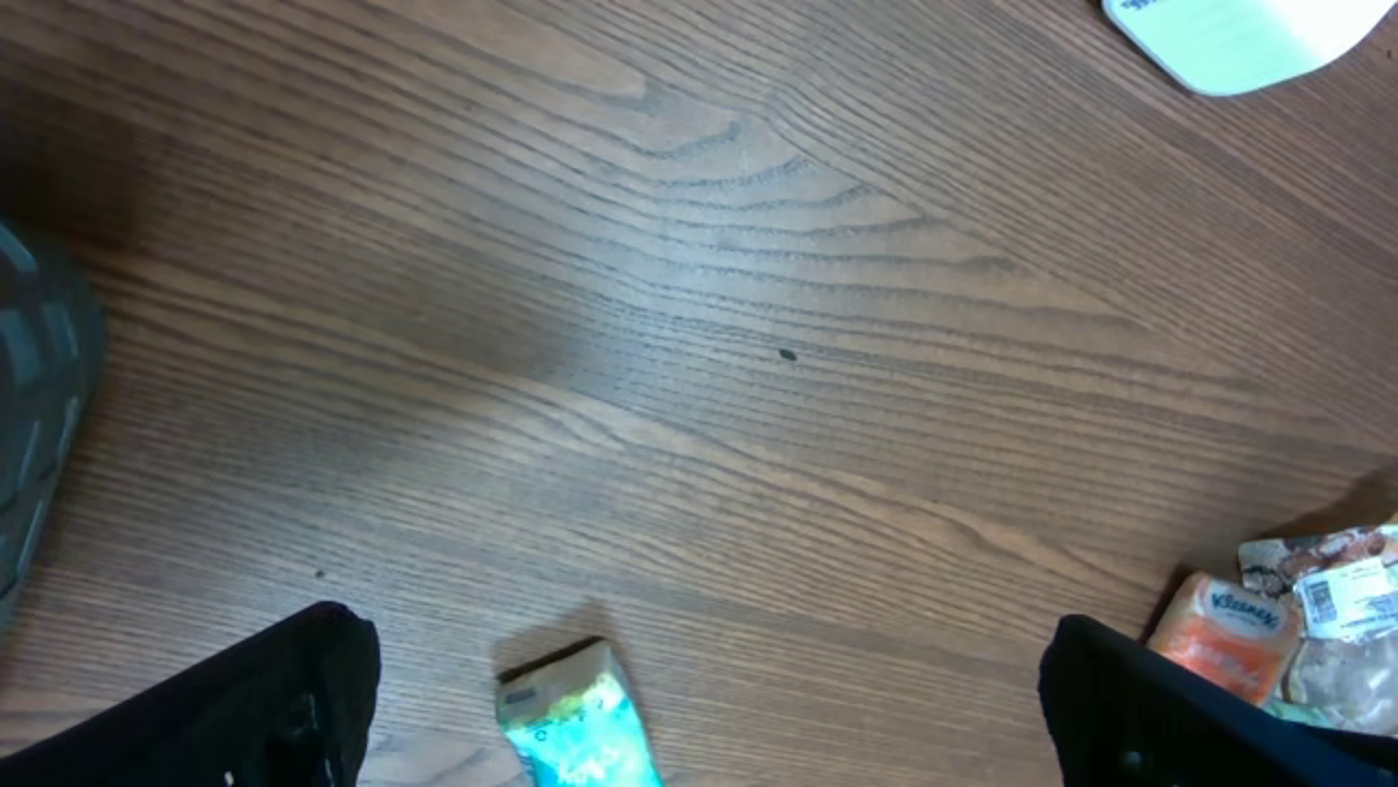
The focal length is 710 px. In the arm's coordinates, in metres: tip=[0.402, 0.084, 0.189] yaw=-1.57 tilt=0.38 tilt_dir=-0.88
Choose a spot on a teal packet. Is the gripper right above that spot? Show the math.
Teal packet: at (564, 709)
Going straight down, the gripper lands at: (552, 378)
Offset right in the picture ~ -0.002 m
Offset up in the picture ~ -0.127 m
Picture right, in the arm's axes = (cos(yaw), sin(yaw)) = (cos(-1.57), sin(-1.57)) = (0.001, -1.000)
Picture up, in the arm's axes = (-sin(yaw), cos(yaw)) = (1.000, 0.001)
Move = offset right * picture right + offset up * picture up = -0.002 * (0.001, -1.000) + (-0.127) * (1.000, 0.001) = (-0.127, 0.002) m
New position = tip + move = (0.402, 0.084) + (-0.127, 0.002) = (0.275, 0.086) m
Length of the move = sqrt((-0.127)**2 + 0.002**2) = 0.127 m
Lined up (within 0.02 m)? 0.127 >= 0.02, so no
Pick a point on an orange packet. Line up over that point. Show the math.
Orange packet: at (1226, 635)
Going straight down, the gripper lands at: (552, 378)
Offset right in the picture ~ 0.357 m
Offset up in the picture ~ -0.155 m
Picture right, in the arm's axes = (cos(yaw), sin(yaw)) = (cos(-1.57), sin(-1.57)) = (0.001, -1.000)
Picture up, in the arm's axes = (-sin(yaw), cos(yaw)) = (1.000, 0.001)
Move = offset right * picture right + offset up * picture up = 0.357 * (0.001, -1.000) + (-0.155) * (1.000, 0.001) = (-0.155, -0.357) m
New position = tip + move = (0.402, 0.084) + (-0.155, -0.357) = (0.247, -0.273) m
Length of the move = sqrt((-0.155)**2 + (-0.357)**2) = 0.389 m
Lined up before moving (within 0.02 m)? 0.389 >= 0.02, so no
